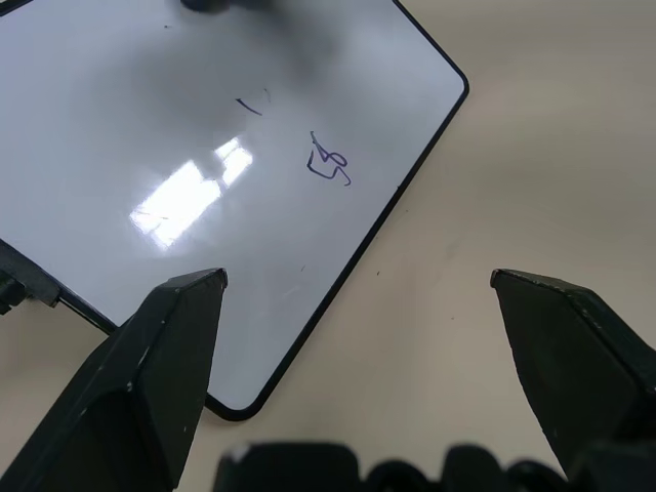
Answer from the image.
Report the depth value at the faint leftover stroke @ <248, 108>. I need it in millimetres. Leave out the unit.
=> 191
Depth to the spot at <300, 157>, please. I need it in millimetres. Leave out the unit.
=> 199
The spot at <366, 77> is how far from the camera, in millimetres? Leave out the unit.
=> 226
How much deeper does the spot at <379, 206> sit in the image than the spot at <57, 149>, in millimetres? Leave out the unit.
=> 64
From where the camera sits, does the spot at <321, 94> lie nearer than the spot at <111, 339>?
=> No.
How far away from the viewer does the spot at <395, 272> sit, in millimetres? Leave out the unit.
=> 205
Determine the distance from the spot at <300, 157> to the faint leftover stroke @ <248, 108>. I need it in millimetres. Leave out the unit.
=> 34
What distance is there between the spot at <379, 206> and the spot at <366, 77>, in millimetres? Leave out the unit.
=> 75
